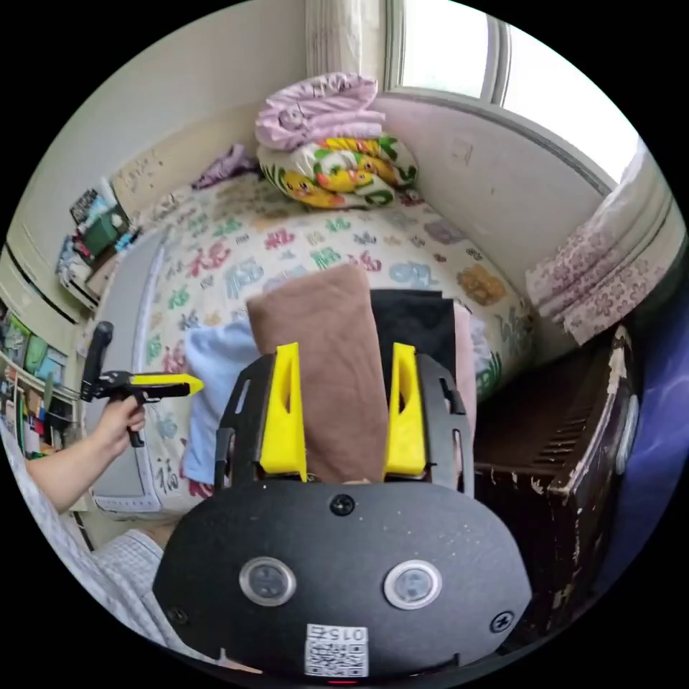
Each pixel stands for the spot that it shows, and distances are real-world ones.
the spot at pixel (313, 195) / the spot at pixel (361, 171) distance - 257 mm
the spot at pixel (362, 180) distance from viewpoint - 750 mm
camera range to the spot at pixel (181, 255) - 775 mm
the spot at pixel (313, 195) camera range - 767 mm
depth reading for the spot at pixel (273, 255) - 728 mm
the spot at pixel (369, 239) depth value - 777 mm
range to the spot at pixel (361, 171) - 725 mm
